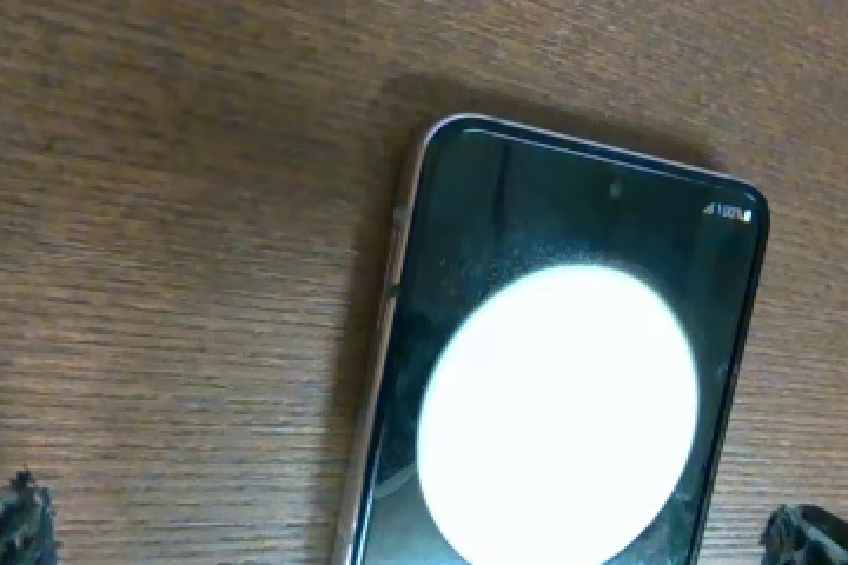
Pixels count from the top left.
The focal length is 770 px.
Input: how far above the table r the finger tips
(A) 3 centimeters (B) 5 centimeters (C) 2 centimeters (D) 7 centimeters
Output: (A) 3 centimeters
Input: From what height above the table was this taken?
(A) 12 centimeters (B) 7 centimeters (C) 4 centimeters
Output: (A) 12 centimeters
